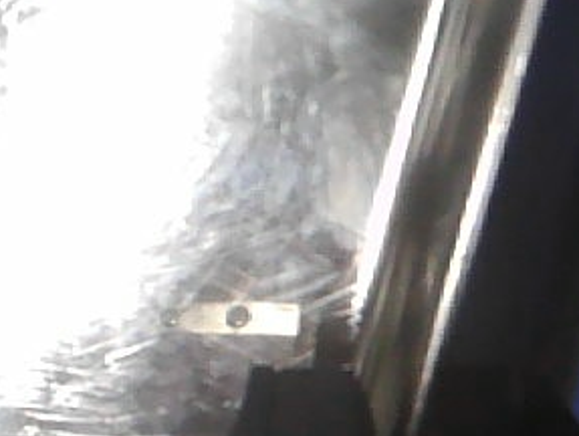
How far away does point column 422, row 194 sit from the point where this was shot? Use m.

0.147 m

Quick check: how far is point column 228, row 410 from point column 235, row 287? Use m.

0.019 m

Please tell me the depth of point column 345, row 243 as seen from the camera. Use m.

0.153 m

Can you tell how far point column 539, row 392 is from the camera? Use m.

0.110 m

